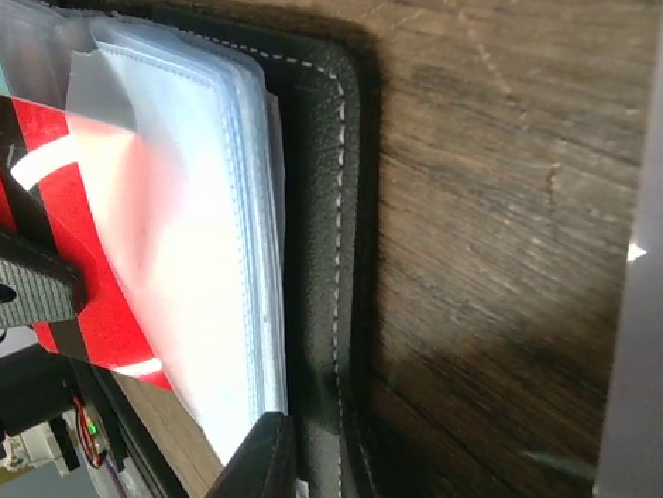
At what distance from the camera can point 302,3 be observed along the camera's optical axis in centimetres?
7.1

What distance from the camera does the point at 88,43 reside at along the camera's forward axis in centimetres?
10.5

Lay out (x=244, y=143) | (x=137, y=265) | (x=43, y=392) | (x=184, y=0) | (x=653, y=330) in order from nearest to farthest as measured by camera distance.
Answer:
(x=653, y=330), (x=244, y=143), (x=184, y=0), (x=137, y=265), (x=43, y=392)

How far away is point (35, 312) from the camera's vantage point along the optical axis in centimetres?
13.9

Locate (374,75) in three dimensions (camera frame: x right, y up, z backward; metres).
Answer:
(0.005, 0.020, -0.065)

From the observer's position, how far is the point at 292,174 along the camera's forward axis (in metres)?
0.08

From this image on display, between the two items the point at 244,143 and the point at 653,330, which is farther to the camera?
the point at 244,143

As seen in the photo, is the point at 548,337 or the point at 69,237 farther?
the point at 69,237

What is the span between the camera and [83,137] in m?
0.11

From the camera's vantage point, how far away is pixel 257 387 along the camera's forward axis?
0.10 metres

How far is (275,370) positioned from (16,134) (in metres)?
0.08

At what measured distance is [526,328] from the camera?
0.06 metres

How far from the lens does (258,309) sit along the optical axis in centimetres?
8.7

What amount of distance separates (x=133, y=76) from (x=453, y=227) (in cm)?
6.1

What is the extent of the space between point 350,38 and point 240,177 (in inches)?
0.93

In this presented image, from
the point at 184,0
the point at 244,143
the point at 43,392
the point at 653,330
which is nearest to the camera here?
the point at 653,330

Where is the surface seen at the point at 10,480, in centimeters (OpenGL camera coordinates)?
(-209.8, -151.4, -348.6)

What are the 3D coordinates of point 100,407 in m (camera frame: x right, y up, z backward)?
(-0.160, -0.109, -0.373)

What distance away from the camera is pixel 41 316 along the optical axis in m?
0.14

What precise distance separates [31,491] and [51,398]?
375.9 centimetres

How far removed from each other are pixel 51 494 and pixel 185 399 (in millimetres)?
4007

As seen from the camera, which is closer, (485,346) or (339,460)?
(485,346)
